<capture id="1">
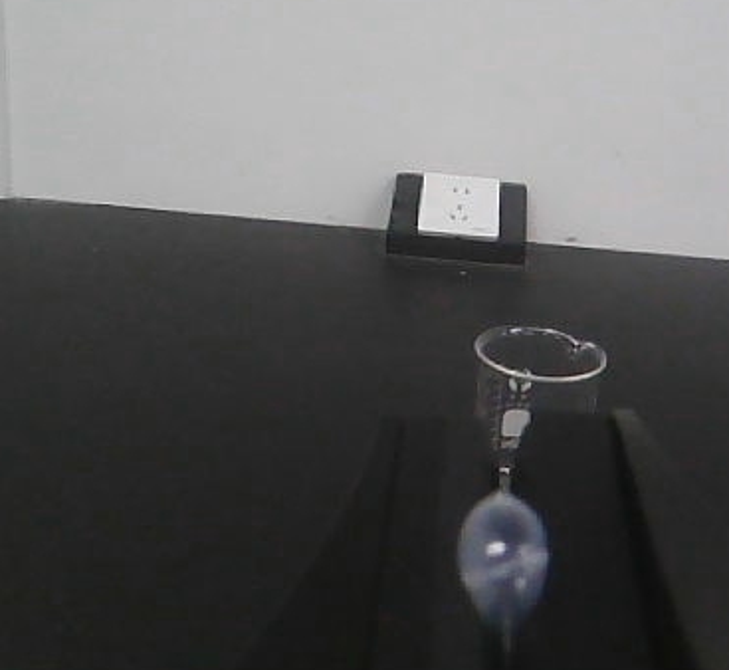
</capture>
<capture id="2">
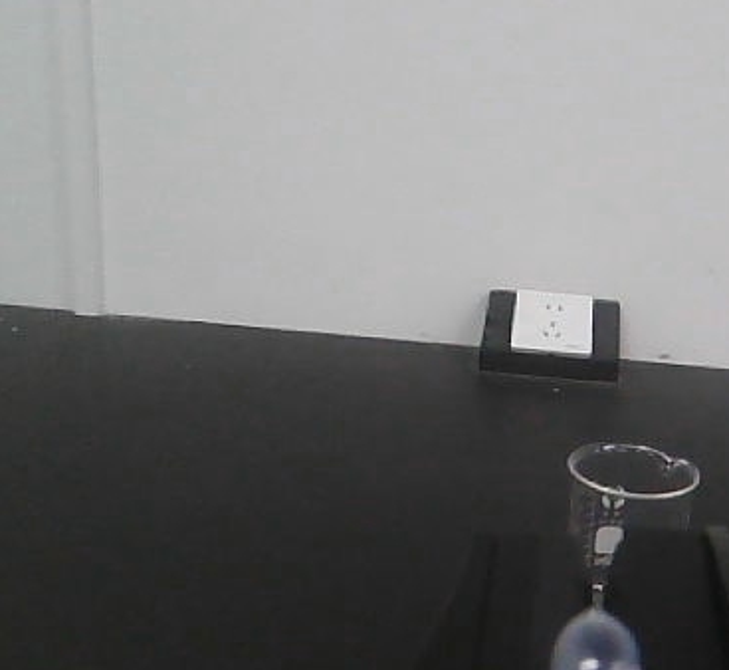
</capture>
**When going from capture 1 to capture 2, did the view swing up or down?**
up

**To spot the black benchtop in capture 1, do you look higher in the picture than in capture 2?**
yes

